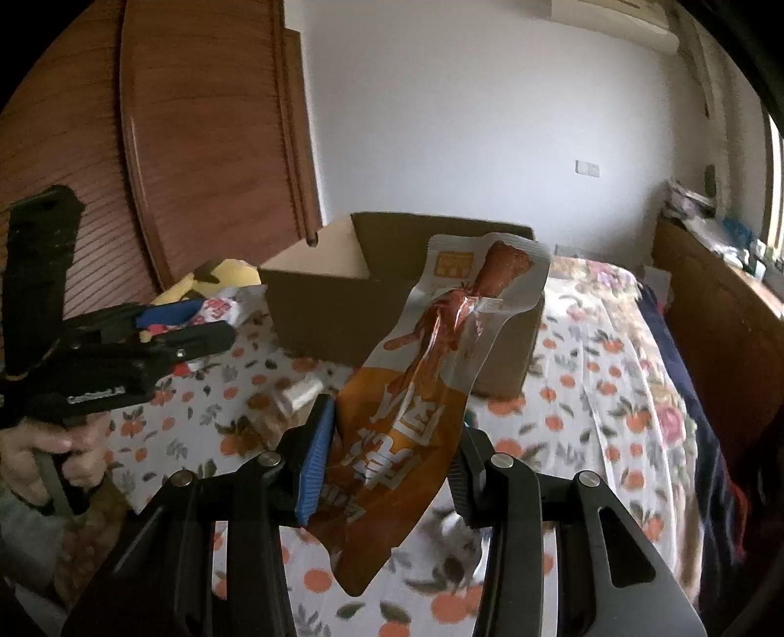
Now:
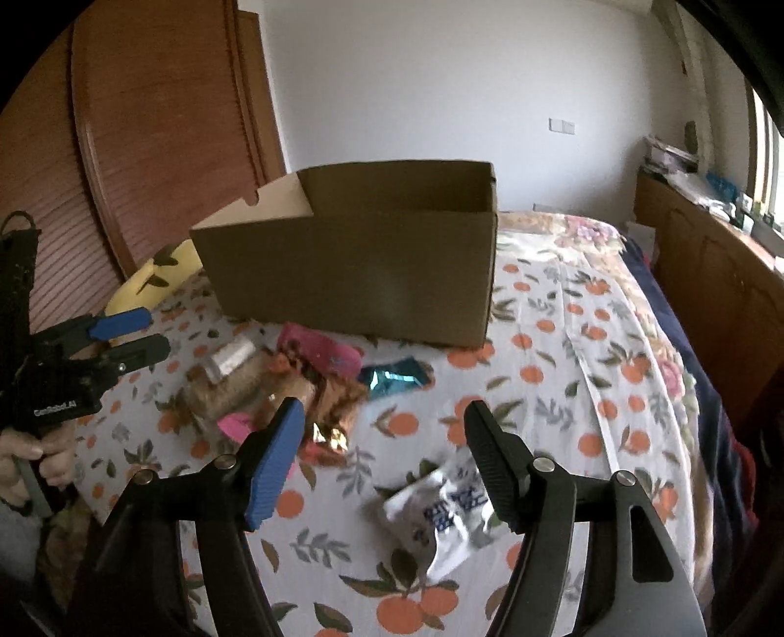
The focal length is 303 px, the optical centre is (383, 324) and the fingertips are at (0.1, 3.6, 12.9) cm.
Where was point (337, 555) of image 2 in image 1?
[400, 563]
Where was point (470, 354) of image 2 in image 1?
[505, 403]
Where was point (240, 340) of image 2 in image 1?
[311, 379]
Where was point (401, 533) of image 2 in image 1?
[453, 544]
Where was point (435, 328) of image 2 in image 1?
[480, 381]
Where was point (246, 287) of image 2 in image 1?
[311, 329]
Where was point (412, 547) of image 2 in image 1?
[461, 555]
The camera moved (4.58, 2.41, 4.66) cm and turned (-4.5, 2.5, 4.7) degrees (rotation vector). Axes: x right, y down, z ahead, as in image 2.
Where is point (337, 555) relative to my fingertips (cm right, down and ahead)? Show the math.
Same point in image 1: (400, 563)
Lens distortion: too large to triangulate
Depth by eye ≈ 13.9 cm
Right of the camera ≈ -2.8 cm
Down from the camera ≈ 13.7 cm
Offset = (right, down, depth) − fingertips = (-2.8, 13.7, 13.9) − (0.1, 3.6, 12.9) = (-2.9, 10.1, 1.0) cm
Between the fingers? no
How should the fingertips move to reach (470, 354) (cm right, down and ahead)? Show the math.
Same point in image 1: (505, 403)
Lens distortion: too large to triangulate
Depth by eye ≈ 25.8 cm
Right of the camera ≈ 7.6 cm
Down from the camera ≈ 2.6 cm
Offset = (right, down, depth) − fingertips = (7.6, 2.6, 25.8) − (0.1, 3.6, 12.9) = (7.5, -1.0, 12.9) cm
Between the fingers? no
